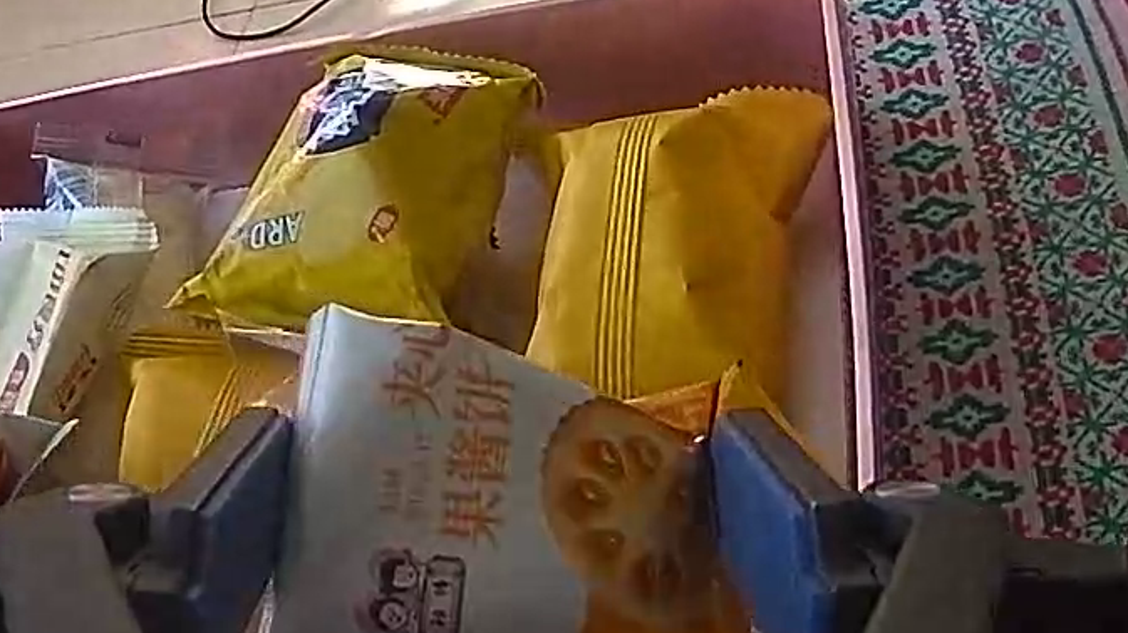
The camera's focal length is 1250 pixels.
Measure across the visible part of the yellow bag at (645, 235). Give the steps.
Real size ≈ 4.8 cm
Edge pixels: (551, 225), (789, 252)
Size in the image = √((789 − 551)² + (252 − 225)²) = 240 px
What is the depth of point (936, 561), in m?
0.08
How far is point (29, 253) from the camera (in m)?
0.28
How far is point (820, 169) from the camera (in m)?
0.27
